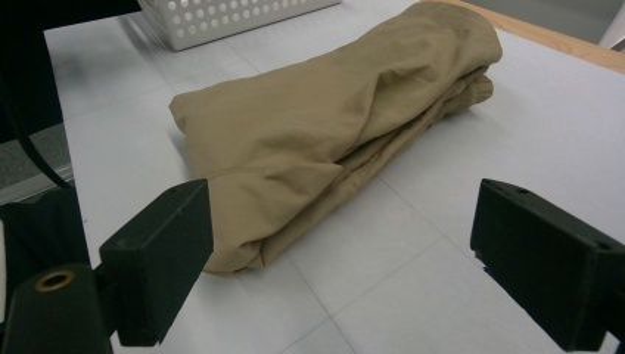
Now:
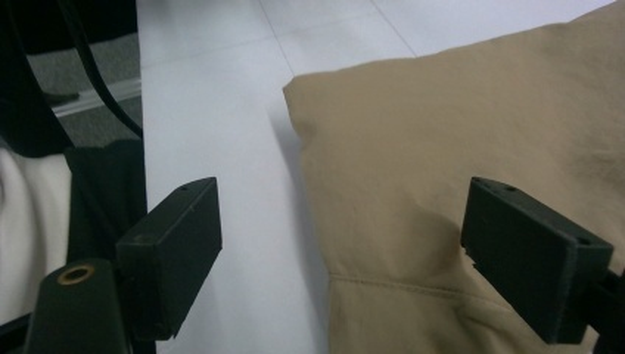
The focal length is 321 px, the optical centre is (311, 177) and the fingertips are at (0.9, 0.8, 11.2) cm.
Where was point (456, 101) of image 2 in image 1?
[276, 93]
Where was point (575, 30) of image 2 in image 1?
[355, 46]
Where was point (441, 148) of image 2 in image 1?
[263, 116]
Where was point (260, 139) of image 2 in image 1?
[161, 146]
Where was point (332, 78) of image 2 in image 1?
[198, 93]
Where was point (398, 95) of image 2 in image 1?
[239, 94]
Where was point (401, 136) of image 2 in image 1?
[238, 114]
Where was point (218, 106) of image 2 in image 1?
[129, 132]
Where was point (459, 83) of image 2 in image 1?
[279, 84]
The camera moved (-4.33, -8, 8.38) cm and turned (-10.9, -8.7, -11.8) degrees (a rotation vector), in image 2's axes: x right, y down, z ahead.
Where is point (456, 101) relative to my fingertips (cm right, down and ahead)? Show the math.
Same point in image 1: (276, 93)
Lens distortion: small
Without the rotation = (276, 93) rotated by (10.9, 8.7, 11.8) degrees = (350, 23)
Disparity in x = 350 - 456 = -106 px
Pixels from centre = 350 - 311 = 39 px
Depth = (focal length * move right - pixels from centre * move ahead) / disparity = (321 * (-4.33) - 39 * 8.38) / (-106) = (-1389.93 - 326.82) / (-106) = -1716.75 / (-106) = 16.2 cm
Right of the camera = (x - centre x) * depth / focal length = (456 - 311) * 16.2 / 321 = 7.3 cm
Down from the camera = (y - centre y) * depth / focal length = (101 - 177) * 16.2 / 321 = -3.8 cm
Offset = (right, down, depth) - fingertips = (7.3, -3.8, 16.2) - (0.9, 0.8, 11.2) = (6.4, -4.6, 5.0) cm
Would the fingertips close on that exact spot? no
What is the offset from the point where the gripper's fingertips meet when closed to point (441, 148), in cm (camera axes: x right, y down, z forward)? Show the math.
Same point in image 1: (263, 116)
Lens distortion: small
Without the rotation = (263, 116) rotated by (10.9, 8.7, 11.8) degrees = (331, 47)
Disparity in x = 331 - 441 = -110 px
Pixels from centre = 331 - 311 = 20 px
Depth = (focal length * move right - pixels from centre * move ahead) / disparity = (321 * (-4.33) - 20 * 8.38) / (-110) = (-1389.93 - 167.6) / (-110) = -1557.53 / (-110) = 14.2 cm
Right of the camera = (x - centre x) * depth / focal length = (441 - 311) * 14.2 / 321 = 5.8 cm
Down from the camera = (y - centre y) * depth / focal length = (148 - 177) * 14.2 / 321 = -1.3 cm
Offset = (right, down, depth) - fingertips = (5.8, -1.3, 14.2) - (0.9, 0.8, 11.2) = (4.9, -2.1, 3.0) cm
Would the fingertips close on that exact spot? no
